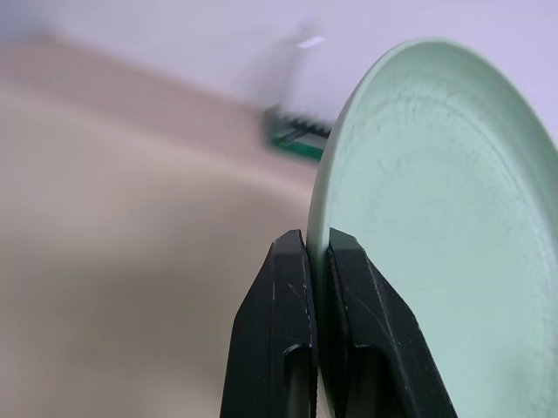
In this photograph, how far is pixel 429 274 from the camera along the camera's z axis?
0.139 metres

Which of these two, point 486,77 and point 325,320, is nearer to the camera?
point 325,320

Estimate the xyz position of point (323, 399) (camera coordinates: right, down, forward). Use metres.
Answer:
(0.010, 0.042, 0.076)

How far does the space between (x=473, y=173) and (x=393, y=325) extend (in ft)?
0.456

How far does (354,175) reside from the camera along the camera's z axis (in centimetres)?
12.4

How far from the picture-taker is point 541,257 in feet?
0.611

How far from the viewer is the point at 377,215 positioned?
0.129m

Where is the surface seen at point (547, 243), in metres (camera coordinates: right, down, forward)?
(0.149, 0.018, 0.189)

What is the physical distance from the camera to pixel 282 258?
7.6cm

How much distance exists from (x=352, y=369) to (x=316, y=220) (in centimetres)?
3.6

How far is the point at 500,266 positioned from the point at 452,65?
10.1cm

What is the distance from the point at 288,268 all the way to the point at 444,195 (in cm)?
11.3

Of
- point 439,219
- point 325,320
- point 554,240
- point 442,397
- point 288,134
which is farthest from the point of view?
point 288,134

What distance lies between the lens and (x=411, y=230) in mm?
139

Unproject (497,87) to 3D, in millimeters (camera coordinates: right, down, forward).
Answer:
(110, -62, 171)

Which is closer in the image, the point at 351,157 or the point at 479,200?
the point at 351,157

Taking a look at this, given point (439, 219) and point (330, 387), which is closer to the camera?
point (330, 387)

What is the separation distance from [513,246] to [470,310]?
0.055m

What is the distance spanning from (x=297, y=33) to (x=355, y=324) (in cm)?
52.6

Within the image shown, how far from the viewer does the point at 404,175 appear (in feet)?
0.468

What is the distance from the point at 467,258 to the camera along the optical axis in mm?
158

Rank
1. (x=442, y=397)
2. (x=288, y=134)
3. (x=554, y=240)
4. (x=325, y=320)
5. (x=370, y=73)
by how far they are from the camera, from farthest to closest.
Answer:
(x=288, y=134)
(x=554, y=240)
(x=370, y=73)
(x=325, y=320)
(x=442, y=397)

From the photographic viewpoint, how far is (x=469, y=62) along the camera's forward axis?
16.0 cm
